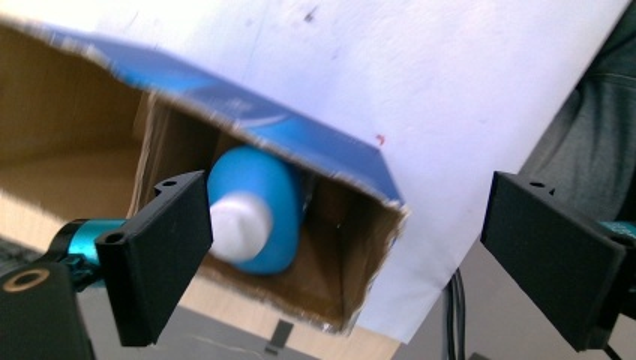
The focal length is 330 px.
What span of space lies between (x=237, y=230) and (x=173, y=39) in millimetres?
254

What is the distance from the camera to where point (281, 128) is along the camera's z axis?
22.0 cm

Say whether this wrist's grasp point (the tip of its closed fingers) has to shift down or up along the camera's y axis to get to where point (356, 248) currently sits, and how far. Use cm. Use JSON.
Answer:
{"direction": "down", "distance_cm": 4.7}

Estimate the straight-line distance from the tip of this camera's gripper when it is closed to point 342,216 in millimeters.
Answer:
246

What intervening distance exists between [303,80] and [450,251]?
0.247 m

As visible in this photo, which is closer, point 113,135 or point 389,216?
point 389,216

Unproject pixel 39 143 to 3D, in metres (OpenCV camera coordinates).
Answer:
(-0.217, -0.029, 0.252)

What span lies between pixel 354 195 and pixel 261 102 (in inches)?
5.42

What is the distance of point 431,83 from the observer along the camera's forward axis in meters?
0.316

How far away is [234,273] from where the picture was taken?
0.709 ft

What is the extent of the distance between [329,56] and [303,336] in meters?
0.346

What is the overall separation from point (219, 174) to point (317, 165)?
0.191 ft

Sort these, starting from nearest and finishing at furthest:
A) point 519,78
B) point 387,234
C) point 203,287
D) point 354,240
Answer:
1. point 387,234
2. point 354,240
3. point 519,78
4. point 203,287

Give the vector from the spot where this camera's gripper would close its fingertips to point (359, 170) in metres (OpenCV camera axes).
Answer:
(0.016, -0.014, 0.091)

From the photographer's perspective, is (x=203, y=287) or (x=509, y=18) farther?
(x=203, y=287)

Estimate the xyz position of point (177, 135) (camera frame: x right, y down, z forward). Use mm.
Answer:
(-96, -30, 221)

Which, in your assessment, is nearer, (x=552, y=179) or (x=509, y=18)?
(x=509, y=18)

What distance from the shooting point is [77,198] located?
233 mm

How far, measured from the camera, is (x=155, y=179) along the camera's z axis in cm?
20.1

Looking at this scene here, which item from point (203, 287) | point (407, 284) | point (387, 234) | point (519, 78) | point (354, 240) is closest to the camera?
point (387, 234)

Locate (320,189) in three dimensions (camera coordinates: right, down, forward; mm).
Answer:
(2, 10, 351)

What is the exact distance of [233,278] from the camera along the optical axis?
8.36 inches

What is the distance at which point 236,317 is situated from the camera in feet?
1.397

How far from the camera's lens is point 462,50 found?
0.306 meters

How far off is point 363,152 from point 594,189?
30.5 centimetres

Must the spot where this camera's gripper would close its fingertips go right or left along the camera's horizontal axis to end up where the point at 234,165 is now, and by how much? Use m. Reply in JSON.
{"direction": "left", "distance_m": 0.058}

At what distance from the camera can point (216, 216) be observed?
0.154m
